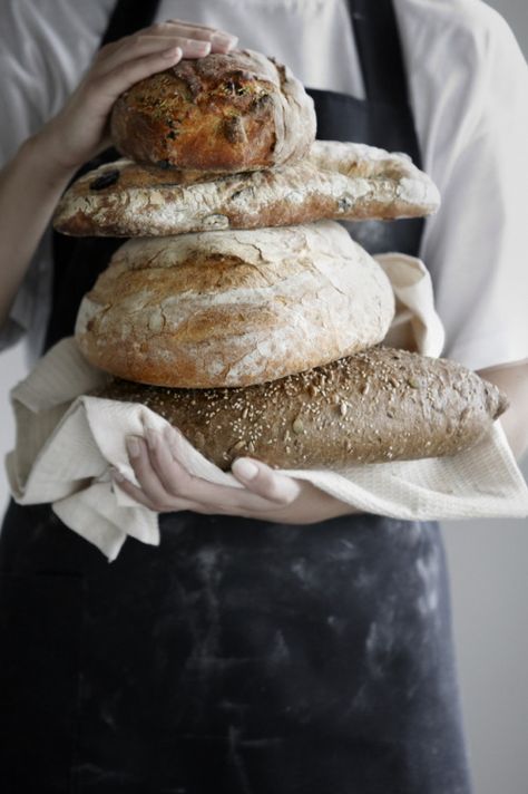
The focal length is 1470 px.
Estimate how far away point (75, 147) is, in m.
1.266
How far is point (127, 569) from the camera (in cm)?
143.5
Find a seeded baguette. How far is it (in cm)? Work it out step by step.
Pixel: (333, 414)
Endpoints: (96, 394), (504, 407)
Size in the image = √((504 − 96)² + (407 − 394)²) = 408 px
Actual size ≈ 32.7 cm
Depth = focal length × actual size / size in the image = 1470 × 32.7 / 408 = 117.8 cm
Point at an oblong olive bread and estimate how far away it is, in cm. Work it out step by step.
Pixel: (247, 194)
Endpoints: (57, 207), (431, 181)
Size in the image = √((431 − 57)² + (207 − 181)²) = 375 px
Actual size ≈ 29.4 cm
Depth = focal length × actual size / size in the image = 1470 × 29.4 / 375 = 115.2 cm
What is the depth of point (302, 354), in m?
1.142
